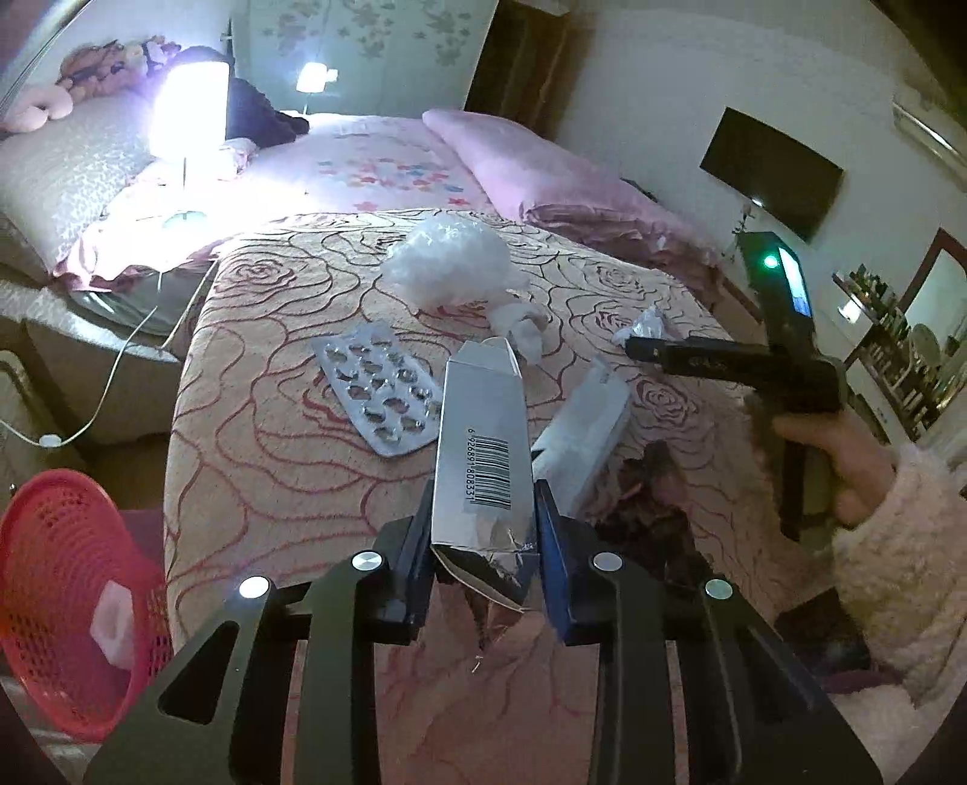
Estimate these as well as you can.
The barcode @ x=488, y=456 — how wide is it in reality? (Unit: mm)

approx. 13 mm

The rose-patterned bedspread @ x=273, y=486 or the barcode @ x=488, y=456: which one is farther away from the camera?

the rose-patterned bedspread

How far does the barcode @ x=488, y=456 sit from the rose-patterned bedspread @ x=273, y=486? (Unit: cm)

approx. 10.8 cm

